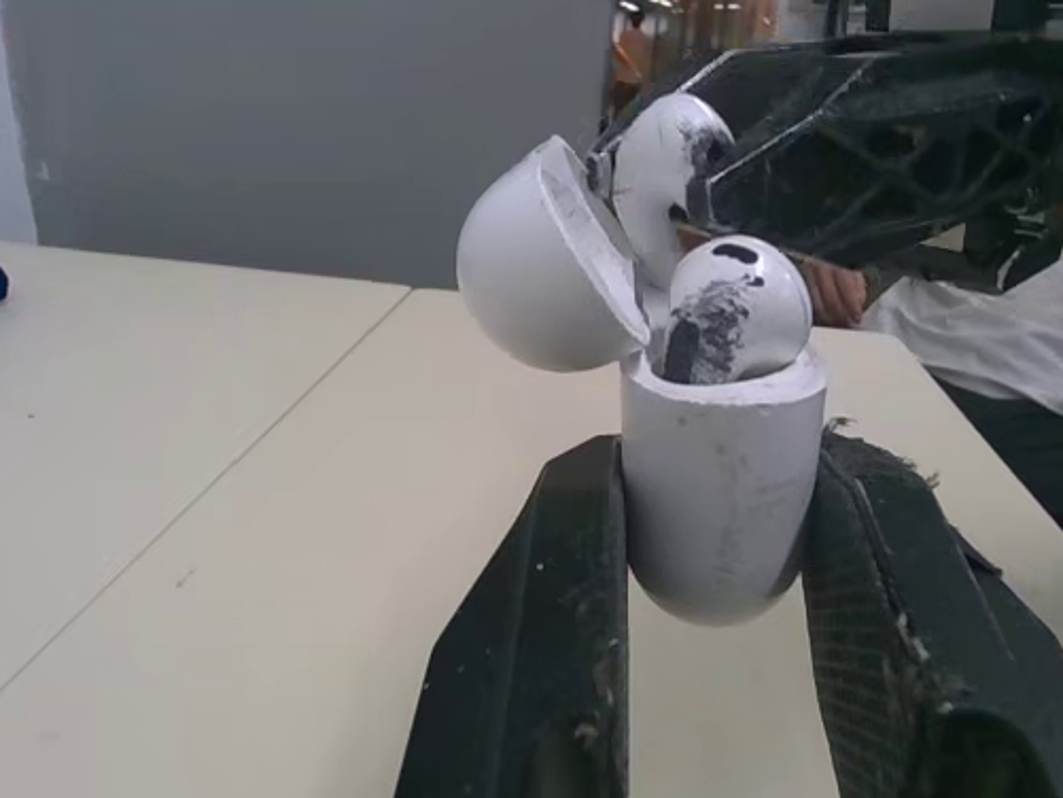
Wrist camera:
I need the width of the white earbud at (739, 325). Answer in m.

0.013 m.

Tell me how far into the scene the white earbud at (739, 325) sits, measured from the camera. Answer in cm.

7.6 cm.

